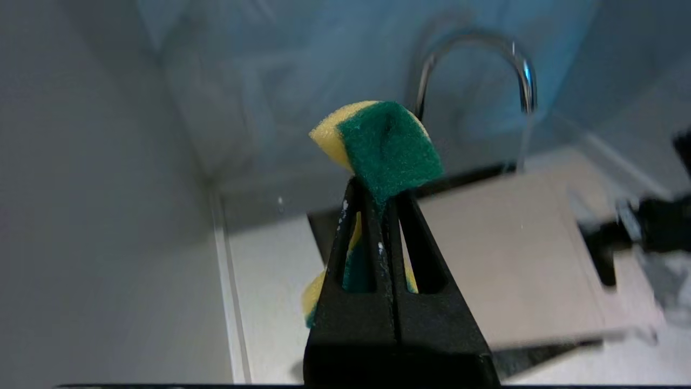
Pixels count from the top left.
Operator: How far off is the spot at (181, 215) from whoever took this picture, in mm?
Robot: about 479 millimeters
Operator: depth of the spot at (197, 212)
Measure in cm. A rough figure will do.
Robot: about 55 centimeters
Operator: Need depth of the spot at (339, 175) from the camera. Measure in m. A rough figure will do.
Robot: about 0.76 meters
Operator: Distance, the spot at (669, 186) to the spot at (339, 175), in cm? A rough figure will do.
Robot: about 67 centimeters
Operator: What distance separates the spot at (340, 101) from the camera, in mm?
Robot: about 690 millimeters
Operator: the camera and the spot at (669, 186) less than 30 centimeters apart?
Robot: nope
